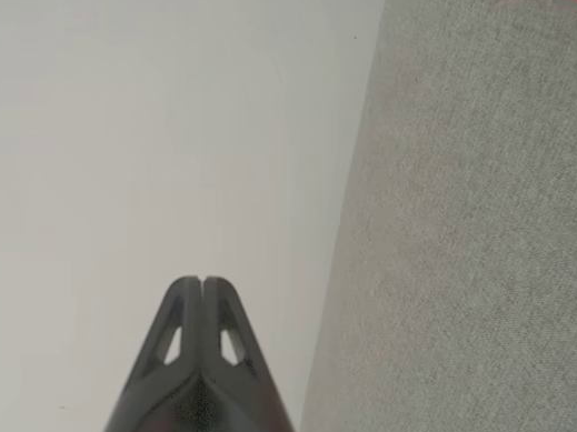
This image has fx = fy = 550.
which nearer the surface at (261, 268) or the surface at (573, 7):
surface at (573, 7)
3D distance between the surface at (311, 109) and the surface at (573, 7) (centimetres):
44.6
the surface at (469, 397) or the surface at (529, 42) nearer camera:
surface at (529, 42)
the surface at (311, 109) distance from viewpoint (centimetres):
62.7
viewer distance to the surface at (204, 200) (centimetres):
64.8
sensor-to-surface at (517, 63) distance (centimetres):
21.7
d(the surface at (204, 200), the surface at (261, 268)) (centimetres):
12.7
